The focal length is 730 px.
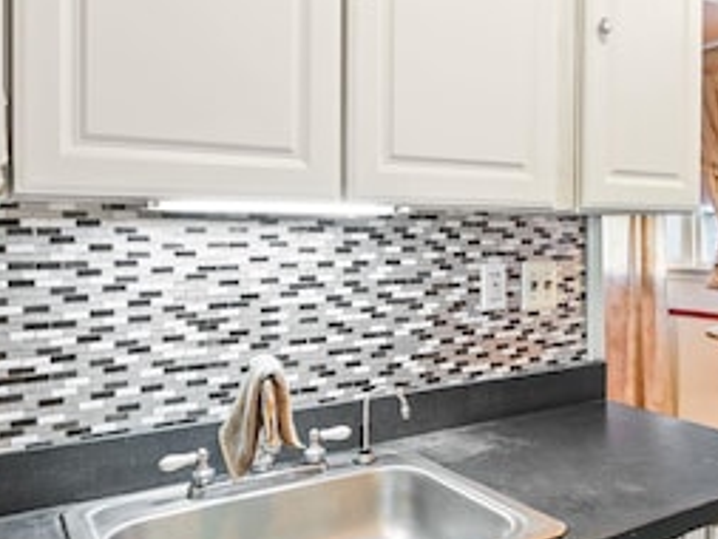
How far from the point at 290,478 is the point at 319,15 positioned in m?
0.78

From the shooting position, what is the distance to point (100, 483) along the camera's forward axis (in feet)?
4.17

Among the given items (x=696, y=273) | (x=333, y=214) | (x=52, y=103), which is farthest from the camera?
(x=696, y=273)

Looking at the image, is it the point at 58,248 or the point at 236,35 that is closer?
the point at 236,35

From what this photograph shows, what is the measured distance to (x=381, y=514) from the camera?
1.38m

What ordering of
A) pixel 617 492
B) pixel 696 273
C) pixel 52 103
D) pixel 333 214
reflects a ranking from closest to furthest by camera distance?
pixel 52 103 < pixel 617 492 < pixel 333 214 < pixel 696 273

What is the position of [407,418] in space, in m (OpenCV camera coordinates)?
(0.11, 0.30, 1.51)

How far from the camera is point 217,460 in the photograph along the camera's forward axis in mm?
1358

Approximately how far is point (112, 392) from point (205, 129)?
1.66 feet

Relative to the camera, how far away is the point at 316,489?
1.33m

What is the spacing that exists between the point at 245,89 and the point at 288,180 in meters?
0.14

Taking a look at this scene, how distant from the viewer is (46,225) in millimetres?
1243

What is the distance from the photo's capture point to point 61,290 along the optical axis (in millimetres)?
1256

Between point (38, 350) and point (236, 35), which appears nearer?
point (236, 35)

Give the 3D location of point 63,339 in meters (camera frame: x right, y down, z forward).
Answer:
(-0.46, 0.11, 1.26)

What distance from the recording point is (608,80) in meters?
1.36

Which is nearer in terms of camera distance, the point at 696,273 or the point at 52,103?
the point at 52,103

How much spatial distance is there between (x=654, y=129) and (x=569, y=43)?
273mm

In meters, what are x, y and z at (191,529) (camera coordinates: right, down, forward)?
(-0.25, 0.41, 1.24)

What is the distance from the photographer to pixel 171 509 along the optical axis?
1227mm

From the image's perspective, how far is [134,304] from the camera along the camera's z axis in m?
1.31

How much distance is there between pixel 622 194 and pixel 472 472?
24.4 inches

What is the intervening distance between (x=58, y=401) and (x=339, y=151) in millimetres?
607
